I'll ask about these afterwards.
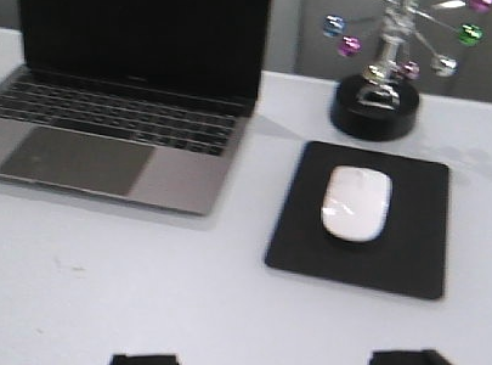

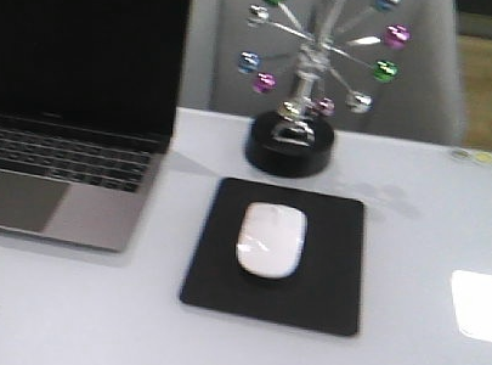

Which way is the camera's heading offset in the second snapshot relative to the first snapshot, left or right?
right
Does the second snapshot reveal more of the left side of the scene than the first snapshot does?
no
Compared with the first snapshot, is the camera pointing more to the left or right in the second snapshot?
right
